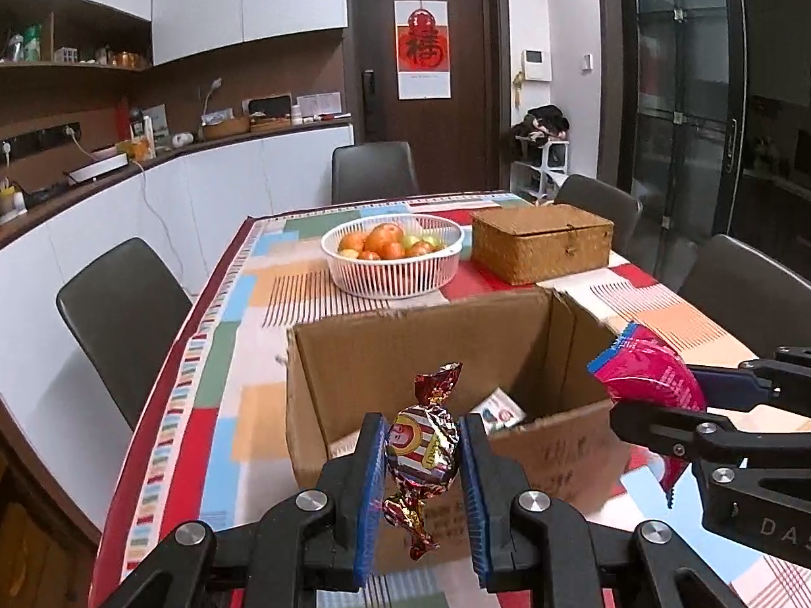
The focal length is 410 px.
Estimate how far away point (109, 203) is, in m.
1.018
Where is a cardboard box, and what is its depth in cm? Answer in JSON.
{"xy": [530, 343], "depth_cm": 36.9}
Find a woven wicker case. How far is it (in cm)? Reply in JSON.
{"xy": [526, 245], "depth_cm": 65.5}
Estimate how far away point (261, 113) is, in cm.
182.9
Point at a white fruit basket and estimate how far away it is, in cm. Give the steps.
Pixel: (399, 278)
Opposite edges: (327, 260), (460, 253)
Apparent size = sqrt((460 - 327)^2 + (260 - 253)^2) = 133 px
True size: about 22.0 cm
Distance = focal length * true size / apparent size = 410 * 22.0 / 133 = 67.8 cm
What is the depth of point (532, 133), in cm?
209.5
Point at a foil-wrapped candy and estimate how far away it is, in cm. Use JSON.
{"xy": [424, 435], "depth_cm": 11.4}
